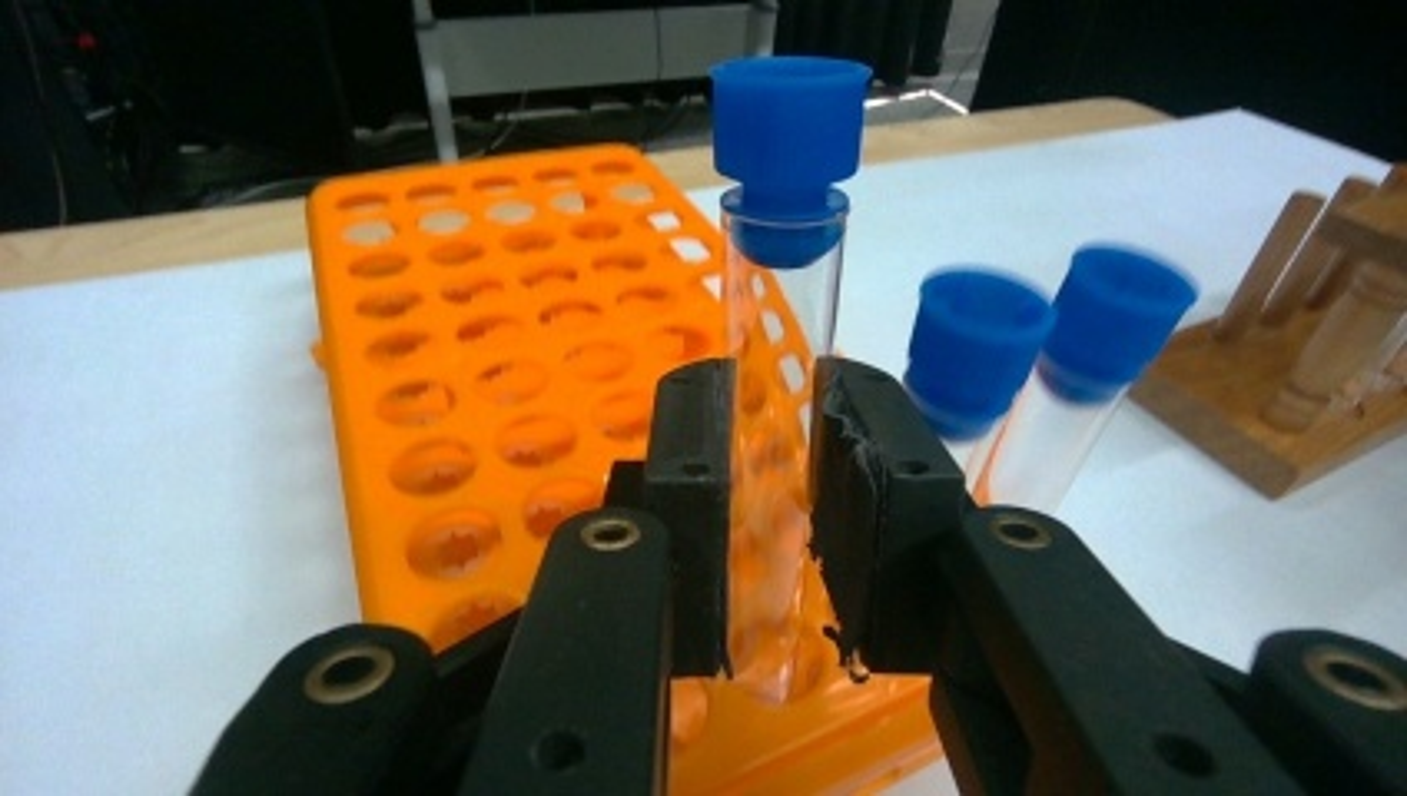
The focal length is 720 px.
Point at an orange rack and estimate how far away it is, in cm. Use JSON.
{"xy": [519, 273], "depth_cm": 21.6}
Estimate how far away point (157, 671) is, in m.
0.167
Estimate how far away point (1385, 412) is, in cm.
24.3
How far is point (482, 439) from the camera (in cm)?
16.2
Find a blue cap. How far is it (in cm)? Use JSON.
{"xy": [983, 323], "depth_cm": 8.7}
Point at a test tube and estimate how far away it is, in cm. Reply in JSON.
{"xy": [788, 101], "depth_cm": 6.0}
